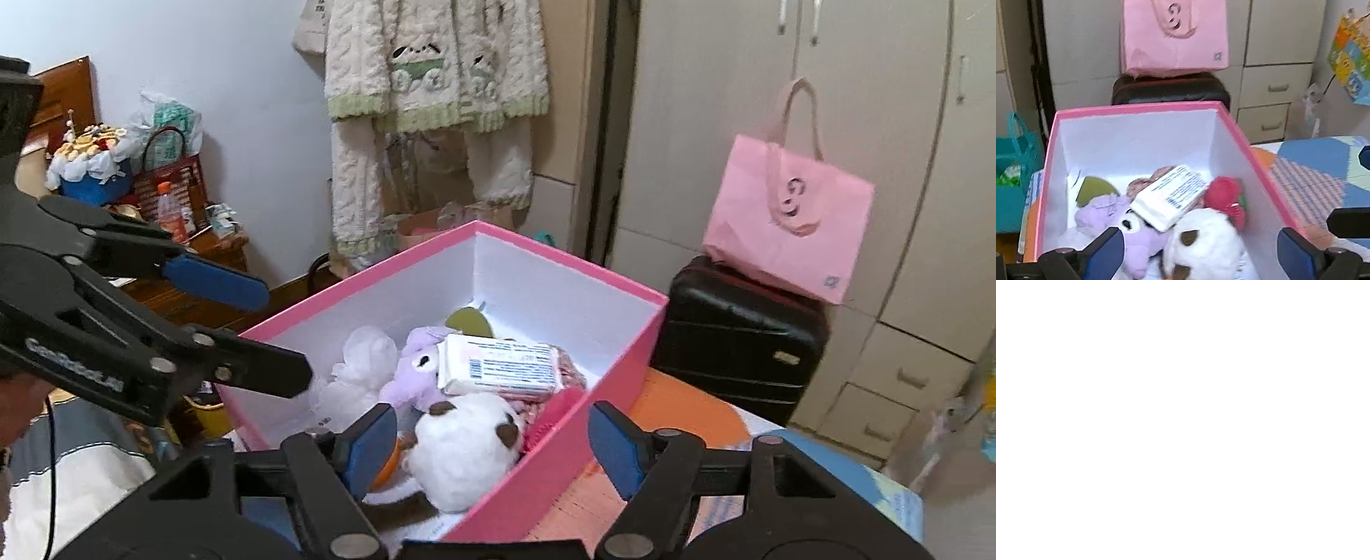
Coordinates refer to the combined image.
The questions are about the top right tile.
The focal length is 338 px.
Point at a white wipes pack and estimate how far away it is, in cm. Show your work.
Position in the image: (1171, 196)
Endpoints: (1156, 180), (1187, 212)
Size in the image = sqrt((1187 - 1156)**2 + (212 - 180)**2) = 45 px
Real size ~ 4.4 cm
Depth = focal length * real size / size in the image = 338 * 4.4 / 45 = 33.0 cm
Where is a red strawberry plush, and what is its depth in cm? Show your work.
Position in the image: (1225, 196)
Endpoints: (1209, 186), (1245, 209)
Size in the image = sqrt((1245 - 1209)**2 + (209 - 186)**2) = 43 px
Real size ~ 4.7 cm
Depth = focal length * real size / size in the image = 338 * 4.7 / 43 = 36.9 cm
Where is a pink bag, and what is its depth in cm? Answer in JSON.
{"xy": [1175, 34], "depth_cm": 95.3}
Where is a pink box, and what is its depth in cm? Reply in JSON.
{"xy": [1256, 165], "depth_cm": 33.0}
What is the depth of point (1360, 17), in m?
0.972
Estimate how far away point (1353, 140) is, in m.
0.591
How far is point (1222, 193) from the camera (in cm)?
35.2
